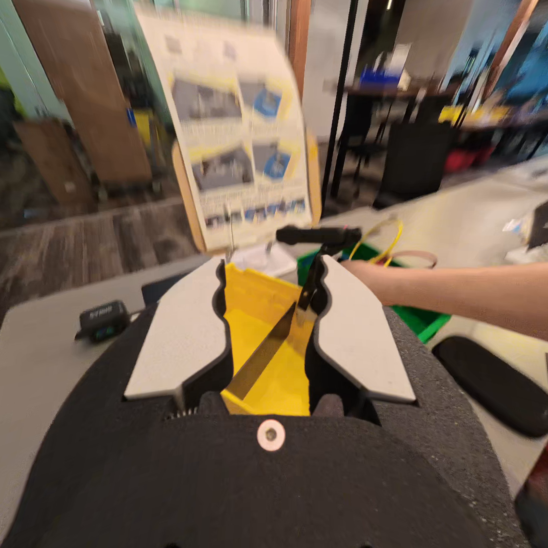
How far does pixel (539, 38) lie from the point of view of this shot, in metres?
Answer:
about 4.258 m
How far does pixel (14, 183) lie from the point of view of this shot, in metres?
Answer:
about 3.053 m
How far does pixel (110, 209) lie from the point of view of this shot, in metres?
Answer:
about 2.532 m
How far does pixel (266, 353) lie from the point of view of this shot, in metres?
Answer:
about 0.355 m
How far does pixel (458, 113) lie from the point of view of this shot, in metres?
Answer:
about 3.029 m
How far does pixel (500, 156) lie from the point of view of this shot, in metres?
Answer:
about 4.794 m
